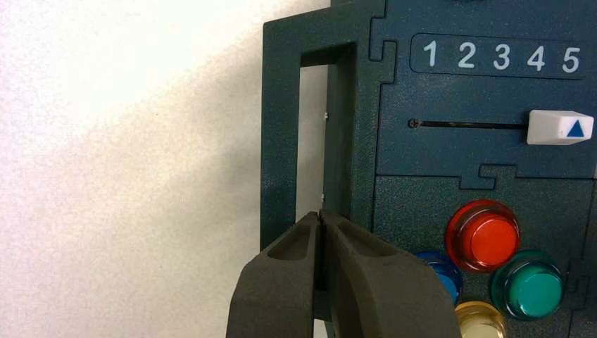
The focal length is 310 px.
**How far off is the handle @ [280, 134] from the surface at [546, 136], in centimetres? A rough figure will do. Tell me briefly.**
The distance from the surface at [546, 136] to the handle @ [280, 134] is 10 cm.

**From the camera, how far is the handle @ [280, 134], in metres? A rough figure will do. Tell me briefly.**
Relative to the camera, the handle @ [280, 134] sits at a depth of 0.11 m.

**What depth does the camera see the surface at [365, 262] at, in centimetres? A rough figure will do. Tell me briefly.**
In camera coordinates, the surface at [365, 262] has a depth of 8 cm.

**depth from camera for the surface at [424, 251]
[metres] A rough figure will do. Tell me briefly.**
From the lens, the surface at [424, 251] is about 0.12 m away.

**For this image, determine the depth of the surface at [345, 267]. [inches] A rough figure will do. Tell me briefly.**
Looking through the camera, the surface at [345, 267] is about 4 in away.

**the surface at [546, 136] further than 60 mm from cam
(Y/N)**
Y

